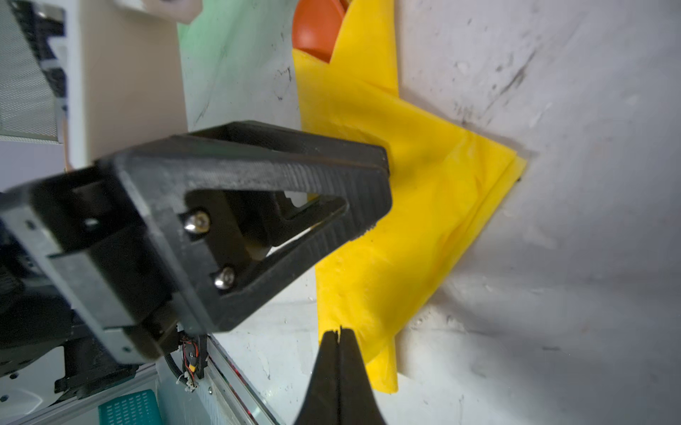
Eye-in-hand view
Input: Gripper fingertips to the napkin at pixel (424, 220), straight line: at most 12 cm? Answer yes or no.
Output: yes
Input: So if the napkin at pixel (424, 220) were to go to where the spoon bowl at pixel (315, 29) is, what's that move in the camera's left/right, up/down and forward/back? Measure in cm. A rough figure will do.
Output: 5 cm to the left, 9 cm up and 2 cm forward
